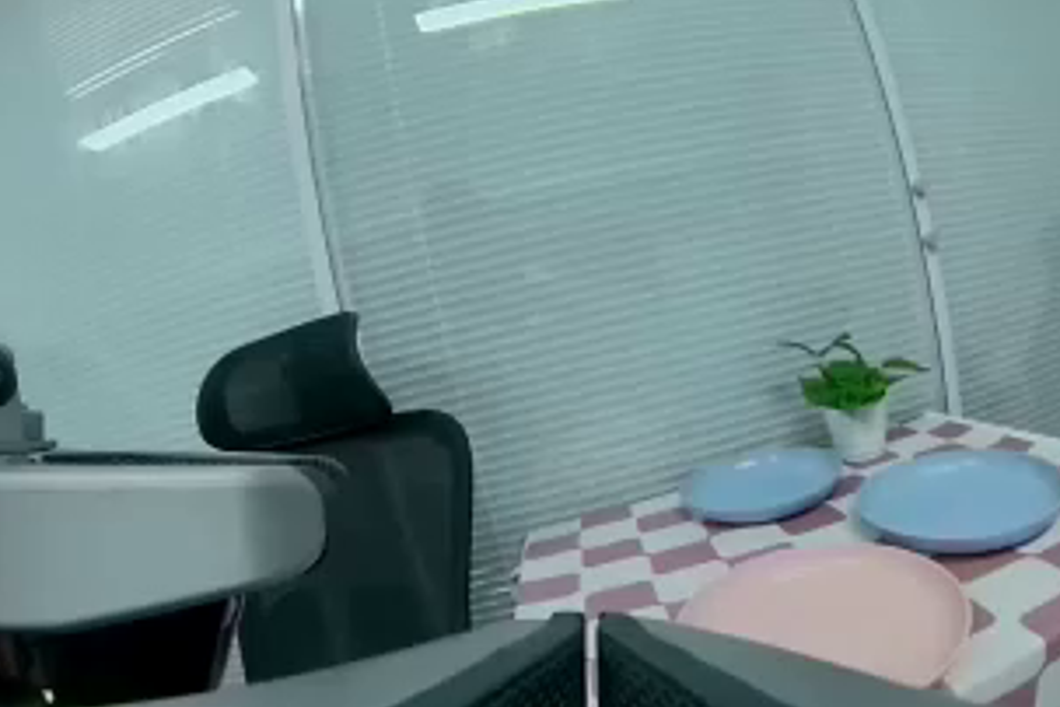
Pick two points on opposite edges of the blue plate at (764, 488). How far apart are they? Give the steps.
Real span ≈ 24.7 cm
Edges: (684, 503), (841, 471)
Span in pixels = √((841 − 684)² + (503 − 471)²) = 160 px
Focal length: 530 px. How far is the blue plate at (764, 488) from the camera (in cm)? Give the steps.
Distance from the camera = focal length × real span / span in pixels = 530 × 24.7 / 160 = 81.8 cm
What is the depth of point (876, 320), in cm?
95.8
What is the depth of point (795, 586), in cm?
50.6
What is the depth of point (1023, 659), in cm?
30.5
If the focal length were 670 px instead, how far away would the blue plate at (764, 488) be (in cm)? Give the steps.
Distance from the camera = focal length × real span / span in pixels = 670 × 24.7 / 160 = 103.4 cm
